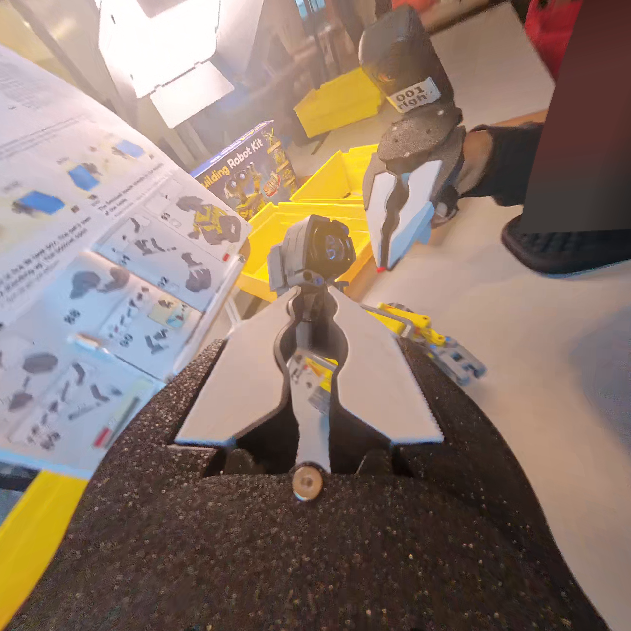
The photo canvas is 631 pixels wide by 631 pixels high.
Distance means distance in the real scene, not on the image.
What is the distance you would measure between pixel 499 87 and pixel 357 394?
91.3 centimetres

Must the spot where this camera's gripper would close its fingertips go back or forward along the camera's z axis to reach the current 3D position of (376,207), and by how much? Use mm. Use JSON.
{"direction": "forward", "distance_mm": 103}

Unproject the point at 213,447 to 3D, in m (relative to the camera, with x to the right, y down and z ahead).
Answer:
(-0.024, 0.031, 0.063)

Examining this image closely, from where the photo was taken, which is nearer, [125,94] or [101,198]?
[101,198]

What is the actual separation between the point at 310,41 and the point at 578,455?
182.1cm

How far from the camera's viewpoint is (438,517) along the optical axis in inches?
1.87

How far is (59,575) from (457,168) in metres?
0.292

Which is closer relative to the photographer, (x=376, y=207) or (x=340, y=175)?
(x=376, y=207)

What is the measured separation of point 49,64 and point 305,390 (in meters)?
2.532

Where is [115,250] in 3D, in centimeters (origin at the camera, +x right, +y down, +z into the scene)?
(-21.6, -7.0, 28.7)

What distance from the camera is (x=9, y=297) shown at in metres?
0.226

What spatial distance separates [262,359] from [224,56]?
2.539ft

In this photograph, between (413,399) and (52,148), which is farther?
(52,148)

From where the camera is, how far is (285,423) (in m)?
0.073

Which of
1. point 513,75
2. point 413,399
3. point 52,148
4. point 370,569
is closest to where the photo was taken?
point 370,569

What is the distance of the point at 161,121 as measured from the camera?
0.561 meters

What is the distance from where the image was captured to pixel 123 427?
248 mm

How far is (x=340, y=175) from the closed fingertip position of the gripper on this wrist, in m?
0.650

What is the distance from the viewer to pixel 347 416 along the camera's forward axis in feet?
0.229

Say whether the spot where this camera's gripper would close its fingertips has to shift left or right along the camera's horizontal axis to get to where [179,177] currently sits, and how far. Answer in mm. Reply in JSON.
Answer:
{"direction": "left", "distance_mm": 191}

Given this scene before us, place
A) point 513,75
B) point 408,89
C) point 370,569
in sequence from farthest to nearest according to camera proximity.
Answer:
point 513,75 > point 408,89 > point 370,569

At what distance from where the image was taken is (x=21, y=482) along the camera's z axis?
4.623 ft

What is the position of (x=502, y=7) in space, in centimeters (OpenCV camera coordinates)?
(77.0, -127.1, 109.1)

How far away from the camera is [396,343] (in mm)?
95

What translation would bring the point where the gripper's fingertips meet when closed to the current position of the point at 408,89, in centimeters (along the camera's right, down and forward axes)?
(8.1, -18.3, 7.8)

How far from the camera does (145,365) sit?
26.9 centimetres

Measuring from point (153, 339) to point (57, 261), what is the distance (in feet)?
0.372
